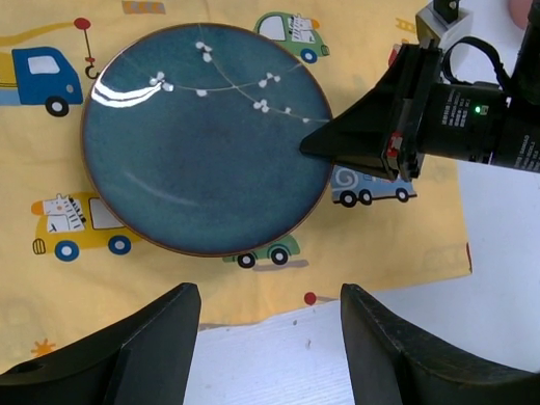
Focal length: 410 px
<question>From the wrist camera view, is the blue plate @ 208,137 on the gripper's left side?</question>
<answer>Yes</answer>
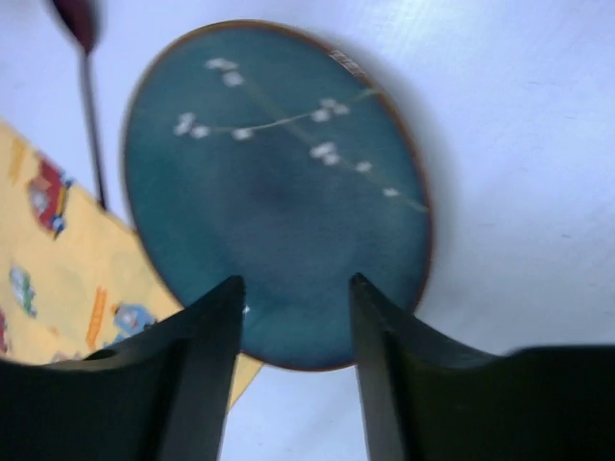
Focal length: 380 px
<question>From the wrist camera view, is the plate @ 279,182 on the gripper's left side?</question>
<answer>Yes</answer>
